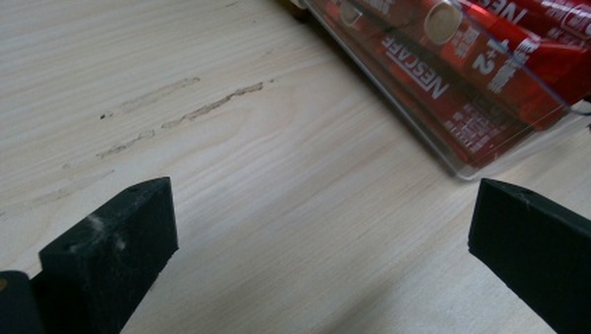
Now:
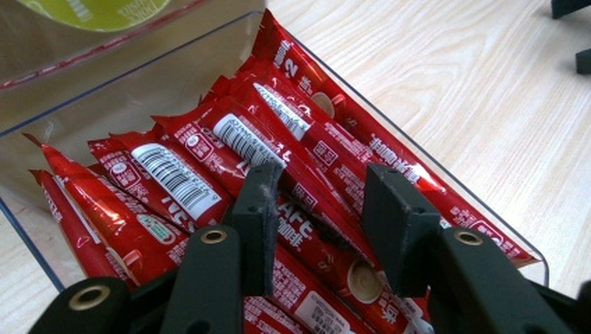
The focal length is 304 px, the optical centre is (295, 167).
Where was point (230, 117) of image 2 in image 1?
out of view
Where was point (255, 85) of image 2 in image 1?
out of view
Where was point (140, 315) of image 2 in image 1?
on the gripper
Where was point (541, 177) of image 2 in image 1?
out of view
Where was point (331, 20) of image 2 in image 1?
out of view
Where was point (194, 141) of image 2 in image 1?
out of view
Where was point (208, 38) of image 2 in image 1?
out of view
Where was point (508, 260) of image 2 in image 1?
on the gripper
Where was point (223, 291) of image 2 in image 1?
on the gripper
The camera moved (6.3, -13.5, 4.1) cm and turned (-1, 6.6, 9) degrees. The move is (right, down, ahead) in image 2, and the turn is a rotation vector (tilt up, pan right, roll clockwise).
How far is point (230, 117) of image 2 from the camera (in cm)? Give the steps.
In image 1: out of view, so can't triangulate
Estimated depth ≈ 11.7 cm
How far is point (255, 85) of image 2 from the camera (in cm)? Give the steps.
In image 1: out of view, so can't triangulate
Estimated depth ≈ 13.0 cm
